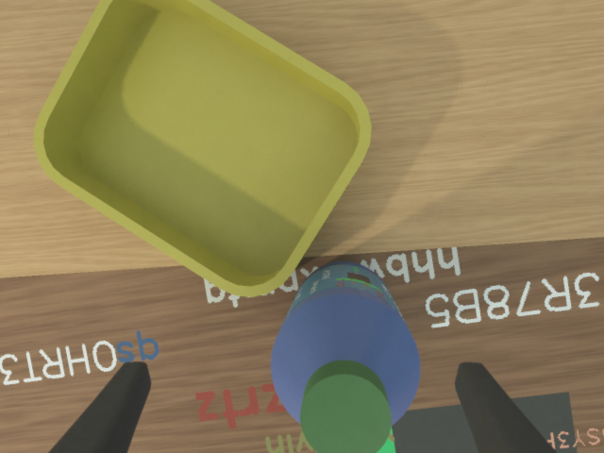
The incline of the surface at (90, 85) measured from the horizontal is 90 deg.
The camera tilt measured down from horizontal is 84 deg.
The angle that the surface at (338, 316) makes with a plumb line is 33 deg.
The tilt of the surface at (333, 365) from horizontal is 86 deg.
